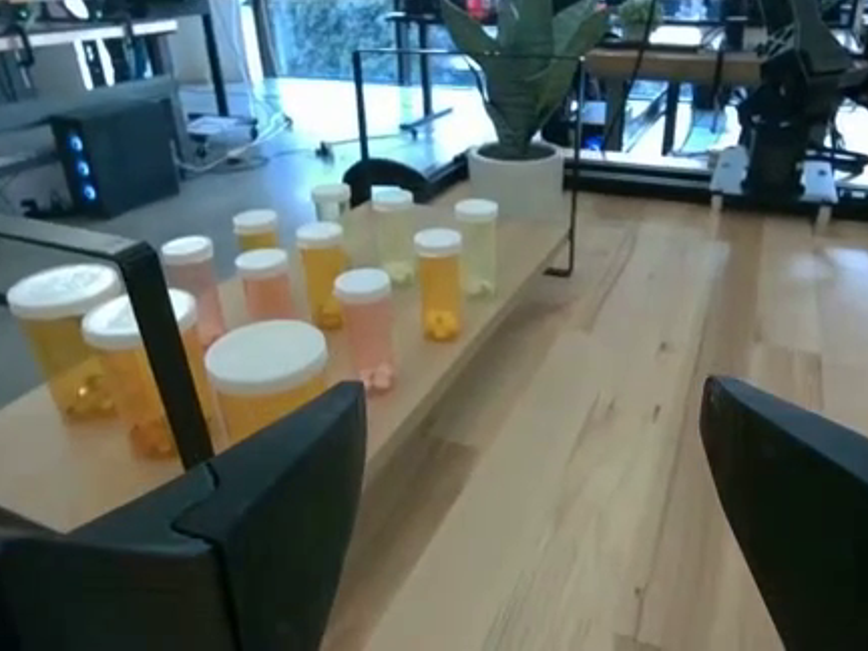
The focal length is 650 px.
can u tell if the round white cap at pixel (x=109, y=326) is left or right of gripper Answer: Left
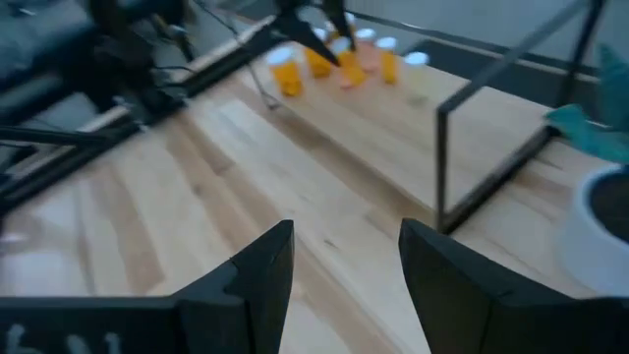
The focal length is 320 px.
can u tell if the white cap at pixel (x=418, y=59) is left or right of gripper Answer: Right
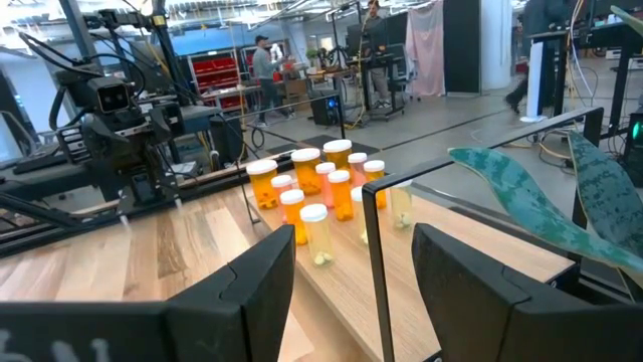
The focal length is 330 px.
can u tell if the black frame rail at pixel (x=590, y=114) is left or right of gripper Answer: Right
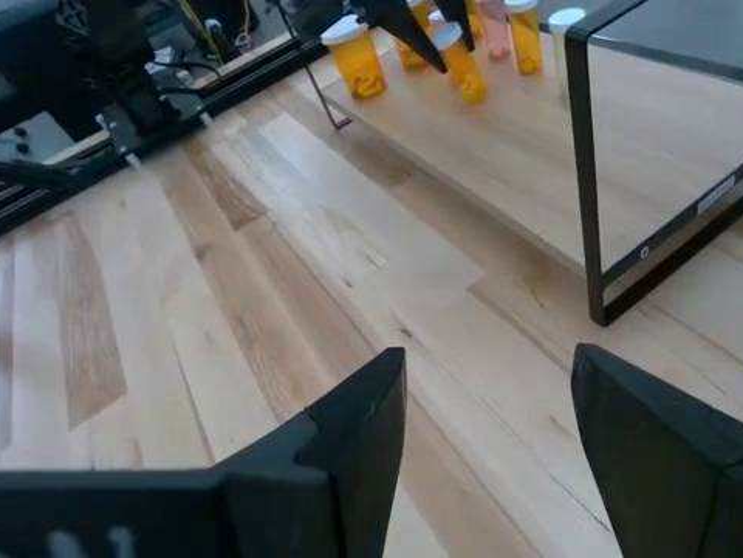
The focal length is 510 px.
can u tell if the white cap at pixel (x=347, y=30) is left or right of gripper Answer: Left
